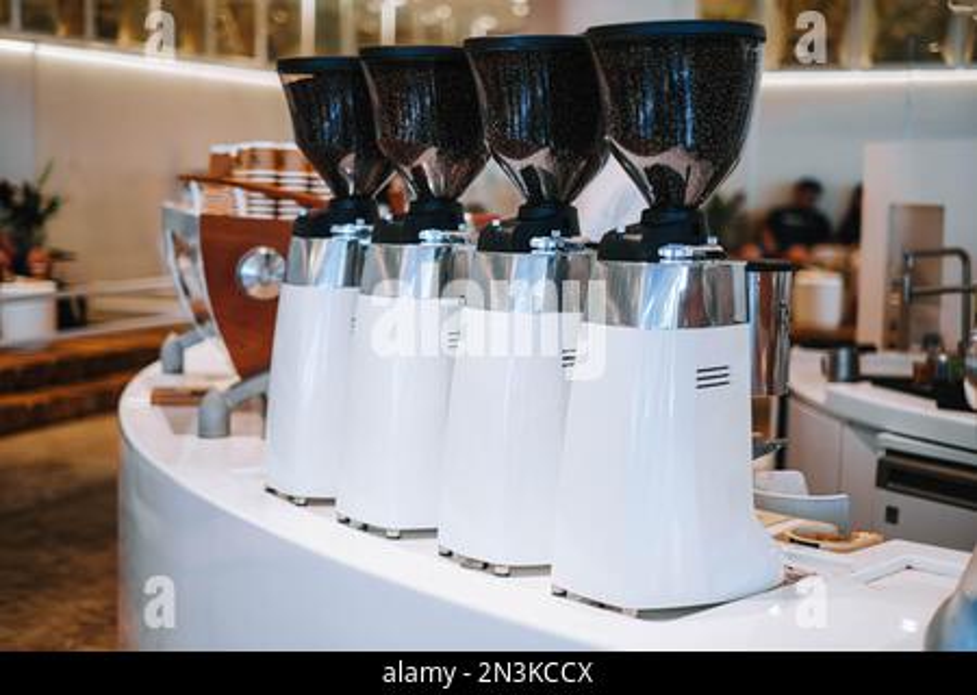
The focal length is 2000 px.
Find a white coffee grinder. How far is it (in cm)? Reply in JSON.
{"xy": [667, 339], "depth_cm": 225.6}
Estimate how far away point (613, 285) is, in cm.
227.5
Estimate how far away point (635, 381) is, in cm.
226.1
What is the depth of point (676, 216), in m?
2.288
